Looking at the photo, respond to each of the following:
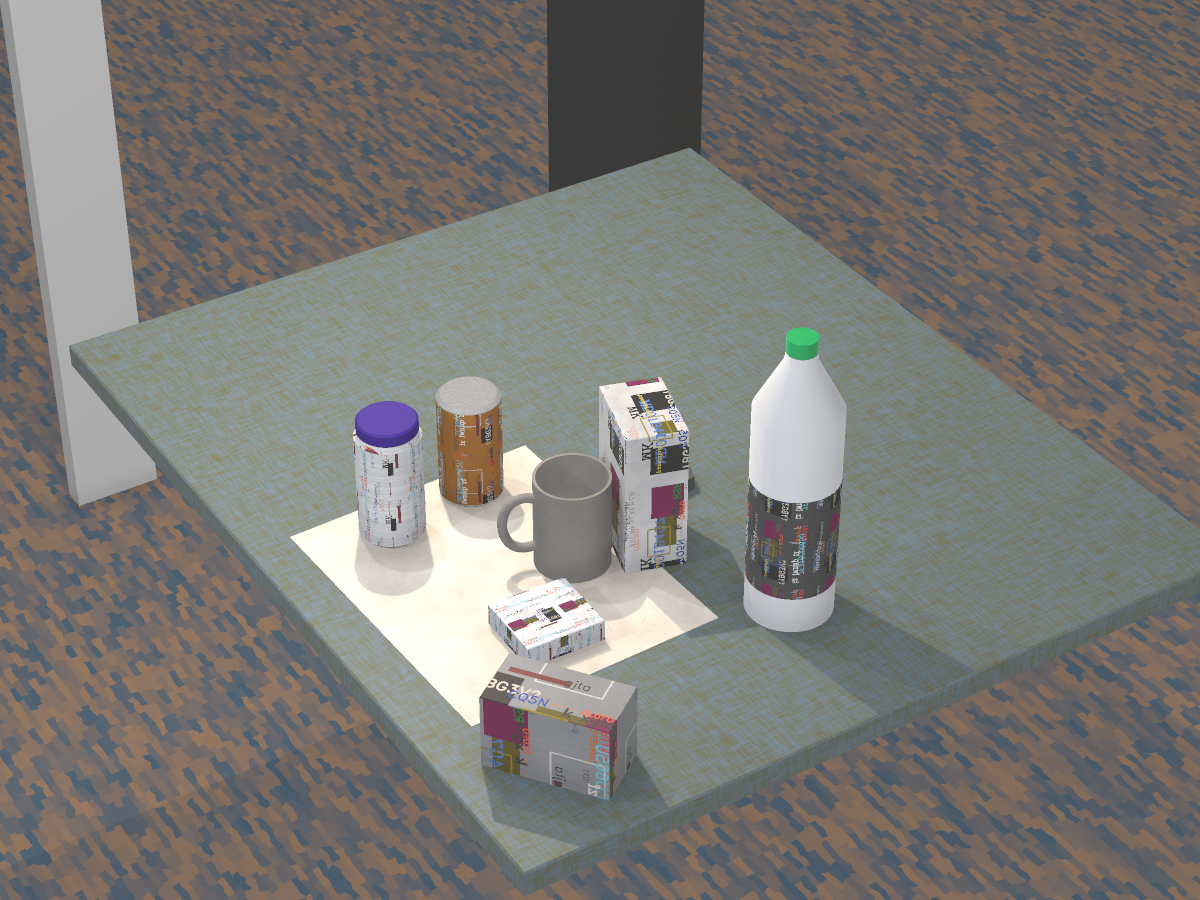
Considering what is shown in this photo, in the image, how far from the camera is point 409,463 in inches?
104.50

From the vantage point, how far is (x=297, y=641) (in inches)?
158.08

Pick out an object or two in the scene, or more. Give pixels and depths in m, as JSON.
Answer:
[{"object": "box", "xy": [645, 473], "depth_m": 2.613}]

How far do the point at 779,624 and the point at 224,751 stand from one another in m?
1.43

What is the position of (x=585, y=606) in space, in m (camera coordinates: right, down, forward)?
(-0.014, 0.150, 2.599)

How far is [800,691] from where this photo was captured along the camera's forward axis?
253.7cm

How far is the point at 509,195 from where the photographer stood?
5.07m

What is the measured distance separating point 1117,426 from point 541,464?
2024mm

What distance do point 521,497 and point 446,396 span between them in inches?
5.87

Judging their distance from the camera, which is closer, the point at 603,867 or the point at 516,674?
the point at 516,674

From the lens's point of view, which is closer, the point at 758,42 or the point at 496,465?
the point at 496,465

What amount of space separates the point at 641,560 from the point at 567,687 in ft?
0.94

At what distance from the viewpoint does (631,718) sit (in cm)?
242.3

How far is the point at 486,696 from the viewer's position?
240.7 cm

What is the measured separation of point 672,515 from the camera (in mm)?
2652

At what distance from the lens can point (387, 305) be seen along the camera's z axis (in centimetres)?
307.6

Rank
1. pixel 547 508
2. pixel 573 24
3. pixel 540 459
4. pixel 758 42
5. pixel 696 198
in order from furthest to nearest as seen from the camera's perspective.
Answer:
pixel 758 42
pixel 573 24
pixel 696 198
pixel 540 459
pixel 547 508

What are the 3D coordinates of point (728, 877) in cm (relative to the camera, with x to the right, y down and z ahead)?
(17.1, 57.0, 361.9)
